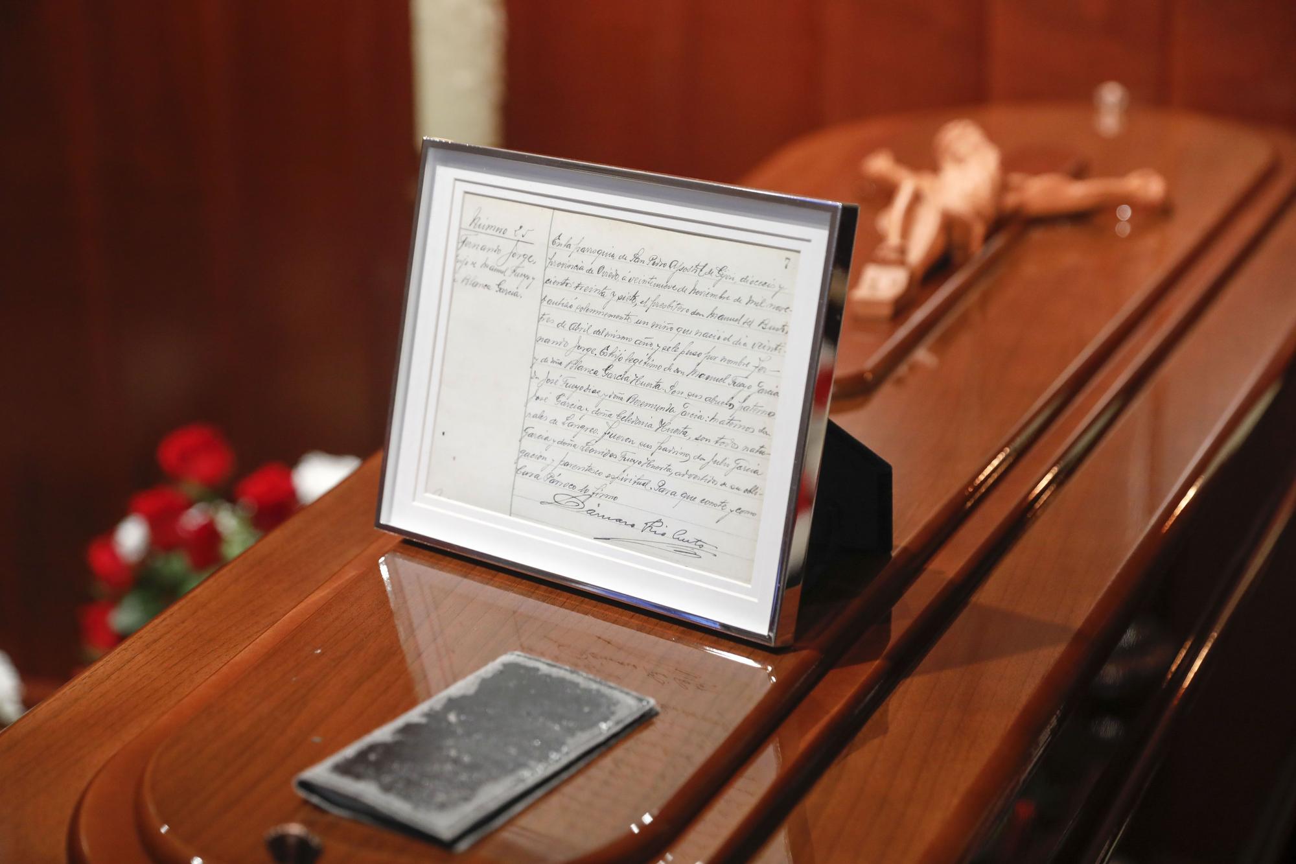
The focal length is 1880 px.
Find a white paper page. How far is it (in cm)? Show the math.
Position in the image: (610, 379)
Edges: (451, 231), (762, 507)
Size in pixels = √((762 − 451)² + (507 − 231)²) = 416 px
Actual size ≈ 24.5 cm
Depth = focal length × actual size / size in pixels = 1880 × 24.5 / 416 = 110.7 cm
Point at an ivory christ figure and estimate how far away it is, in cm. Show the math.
Position in the image: (967, 210)
Edges: (850, 291), (1158, 174)
Size in pixels = √((1158 − 850)² + (291 − 174)²) = 329 px
Actual size ≈ 30.5 cm
Depth = focal length × actual size / size in pixels = 1880 × 30.5 / 329 = 174.3 cm
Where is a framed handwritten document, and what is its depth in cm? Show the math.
Position in the image: (615, 382)
Edges: (421, 172), (802, 576)
Size in pixels = √((802 − 421)² + (576 − 172)²) = 555 px
Actual size ≈ 32.7 cm
Depth = focal length × actual size / size in pixels = 1880 × 32.7 / 555 = 110.8 cm
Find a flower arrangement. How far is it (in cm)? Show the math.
Position in the image: (189, 527)
Edges: (78, 615), (355, 457)
Size in pixels = √((355 − 78)² + (615 − 457)²) = 319 px
Actual size ≈ 34.0 cm
Depth = focal length × actual size / size in pixels = 1880 × 34.0 / 319 = 200.4 cm
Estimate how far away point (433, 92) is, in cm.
280.1
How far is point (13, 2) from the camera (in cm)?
275.3
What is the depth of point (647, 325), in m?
1.096
